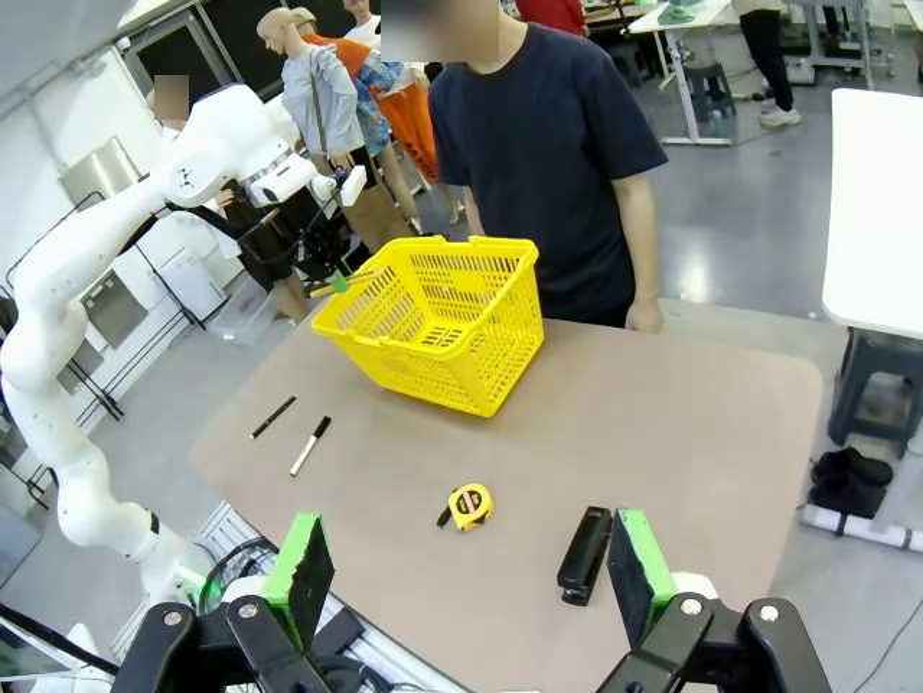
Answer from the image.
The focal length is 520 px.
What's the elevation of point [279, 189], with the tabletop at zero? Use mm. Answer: Its height is 454 millimetres.
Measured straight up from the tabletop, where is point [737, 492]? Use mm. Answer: It's 0 millimetres up.
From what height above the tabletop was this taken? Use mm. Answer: The camera is at 596 millimetres.
